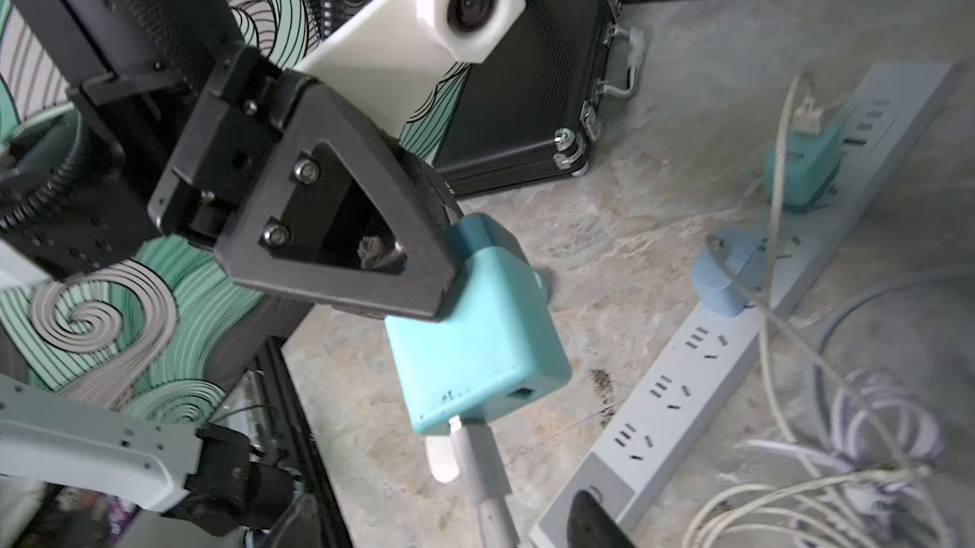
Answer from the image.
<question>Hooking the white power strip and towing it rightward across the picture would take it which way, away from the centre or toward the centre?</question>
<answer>Away from the centre</answer>
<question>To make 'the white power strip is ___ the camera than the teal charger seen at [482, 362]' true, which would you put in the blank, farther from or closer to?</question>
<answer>Farther from</answer>
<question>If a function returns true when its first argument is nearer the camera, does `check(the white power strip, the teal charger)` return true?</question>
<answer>No</answer>
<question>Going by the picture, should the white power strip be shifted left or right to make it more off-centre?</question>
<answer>Right</answer>
